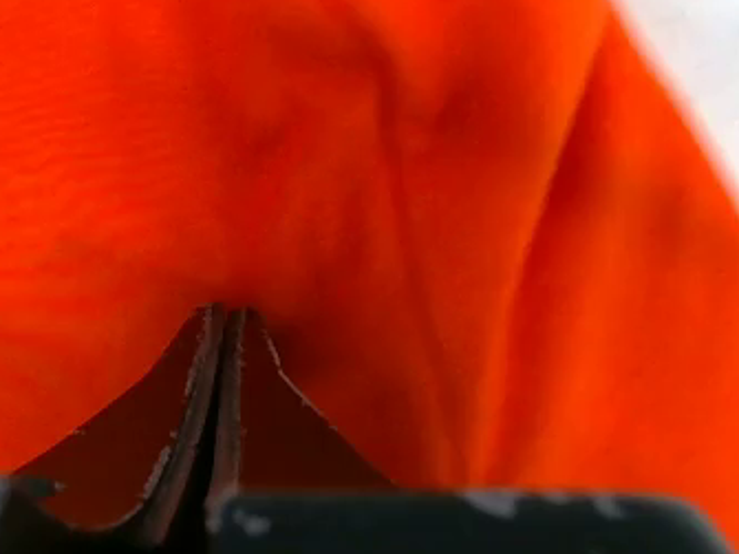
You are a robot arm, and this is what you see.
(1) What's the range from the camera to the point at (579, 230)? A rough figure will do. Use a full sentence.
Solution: From where the picture was taken, the point at (579, 230) is about 16 centimeters away.
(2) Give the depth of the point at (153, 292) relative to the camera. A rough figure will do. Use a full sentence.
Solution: The point at (153, 292) is at a depth of 14 centimeters.
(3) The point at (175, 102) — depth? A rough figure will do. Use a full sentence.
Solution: From the lens, the point at (175, 102) is about 14 centimeters away.
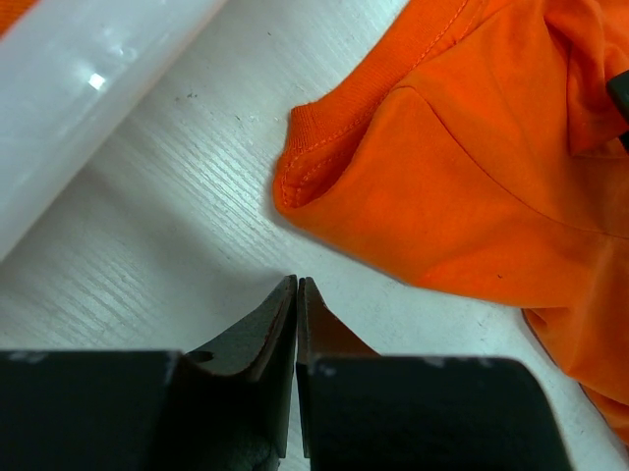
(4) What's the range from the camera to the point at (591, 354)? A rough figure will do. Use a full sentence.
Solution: From where the picture was taken, the point at (591, 354) is about 21 centimeters away.
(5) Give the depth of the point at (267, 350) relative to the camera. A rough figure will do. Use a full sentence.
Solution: The point at (267, 350) is at a depth of 8 centimeters.
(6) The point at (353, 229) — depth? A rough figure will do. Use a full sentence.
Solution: From the lens, the point at (353, 229) is about 16 centimeters away.
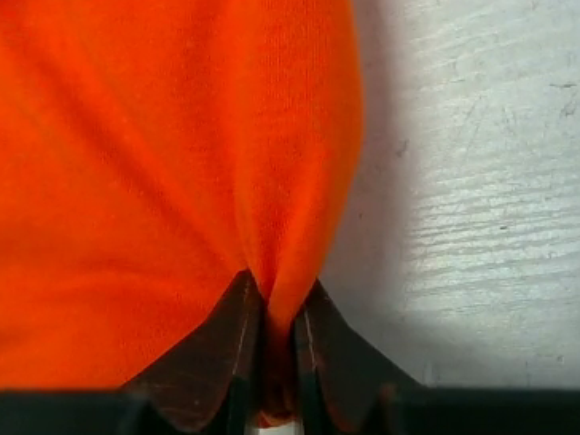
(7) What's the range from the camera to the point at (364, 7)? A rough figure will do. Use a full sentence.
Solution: From where the picture was taken, the point at (364, 7) is about 15 centimeters away.
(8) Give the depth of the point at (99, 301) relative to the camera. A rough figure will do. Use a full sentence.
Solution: The point at (99, 301) is at a depth of 16 centimeters.
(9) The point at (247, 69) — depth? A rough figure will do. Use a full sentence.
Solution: From the lens, the point at (247, 69) is about 15 centimeters away.
